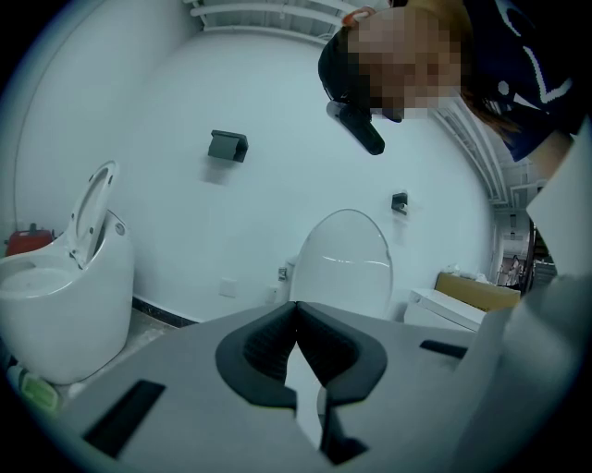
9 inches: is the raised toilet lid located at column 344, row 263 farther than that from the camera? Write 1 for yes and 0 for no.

1

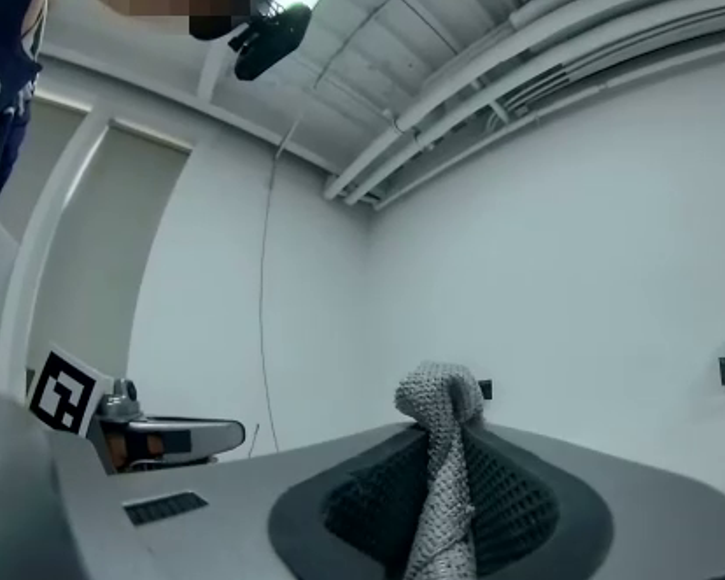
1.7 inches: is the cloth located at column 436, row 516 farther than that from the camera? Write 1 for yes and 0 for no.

1

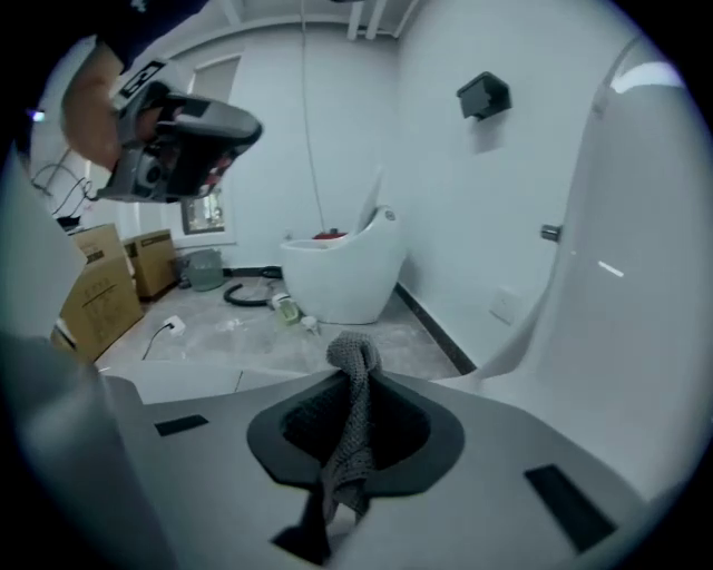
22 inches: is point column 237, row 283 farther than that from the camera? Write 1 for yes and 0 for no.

1

